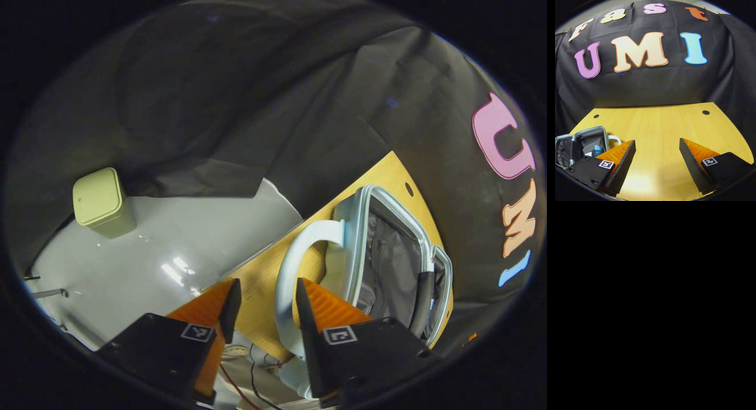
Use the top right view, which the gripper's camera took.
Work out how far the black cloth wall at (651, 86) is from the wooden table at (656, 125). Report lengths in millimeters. roughly 307 millimeters
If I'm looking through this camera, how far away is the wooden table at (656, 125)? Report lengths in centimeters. roughly 51.5 centimeters
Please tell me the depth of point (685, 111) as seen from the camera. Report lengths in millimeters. roughly 616 millimeters
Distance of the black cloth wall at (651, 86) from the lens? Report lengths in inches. roughly 24.9 inches
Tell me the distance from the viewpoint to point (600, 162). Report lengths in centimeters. roughly 5.9 centimeters
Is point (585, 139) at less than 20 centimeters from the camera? no
